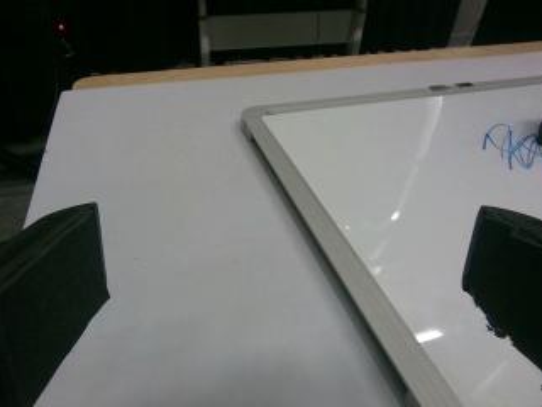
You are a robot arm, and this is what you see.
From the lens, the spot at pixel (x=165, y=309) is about 18.5 centimeters away.
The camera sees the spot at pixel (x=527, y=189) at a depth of 26.7 centimeters.
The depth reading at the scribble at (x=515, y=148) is 31.0 centimeters.
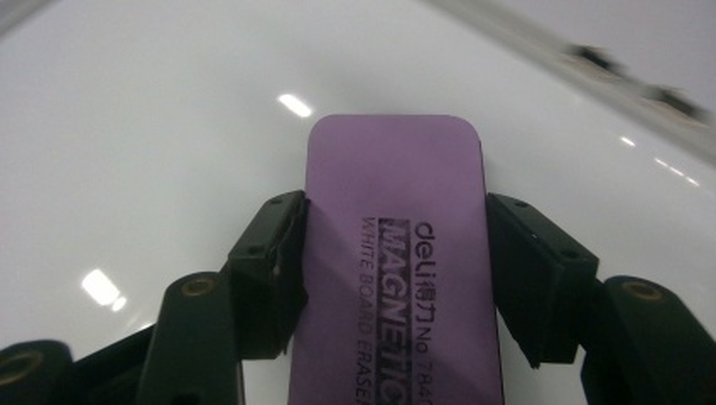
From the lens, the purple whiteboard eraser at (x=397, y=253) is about 8.4 centimeters away.
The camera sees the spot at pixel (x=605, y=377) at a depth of 6.1 centimeters.
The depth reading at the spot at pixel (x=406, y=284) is 8.2 centimeters.
